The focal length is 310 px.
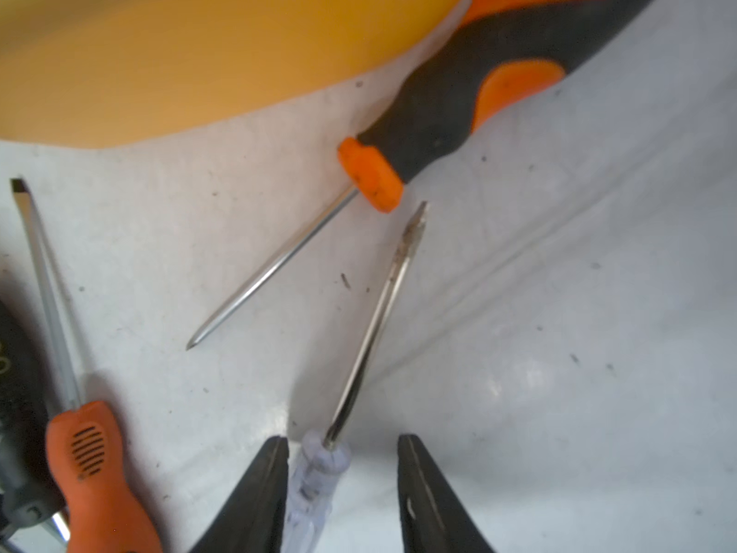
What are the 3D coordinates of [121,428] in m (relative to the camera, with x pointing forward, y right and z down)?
(0.106, -0.090, 0.052)

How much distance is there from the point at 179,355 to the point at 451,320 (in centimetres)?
8.7

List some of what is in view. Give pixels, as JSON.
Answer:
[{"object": "clear-handled screwdriver", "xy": [318, 478]}]

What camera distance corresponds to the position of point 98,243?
0.094 meters

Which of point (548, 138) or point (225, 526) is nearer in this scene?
point (225, 526)

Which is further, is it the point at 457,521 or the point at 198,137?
the point at 198,137

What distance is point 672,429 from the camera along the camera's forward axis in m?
0.090

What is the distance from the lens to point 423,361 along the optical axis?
92 millimetres

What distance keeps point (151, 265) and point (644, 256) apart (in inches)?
5.45

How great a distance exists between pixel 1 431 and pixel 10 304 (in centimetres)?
4.0

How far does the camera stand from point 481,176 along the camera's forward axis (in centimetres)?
8.3

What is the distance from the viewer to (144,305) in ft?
0.316

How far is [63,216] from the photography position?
9.3cm

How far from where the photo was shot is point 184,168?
0.087 meters

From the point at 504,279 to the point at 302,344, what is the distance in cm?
6.0

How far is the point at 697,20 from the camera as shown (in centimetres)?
7.4

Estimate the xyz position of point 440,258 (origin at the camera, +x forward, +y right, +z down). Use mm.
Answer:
(87, 19, -5)
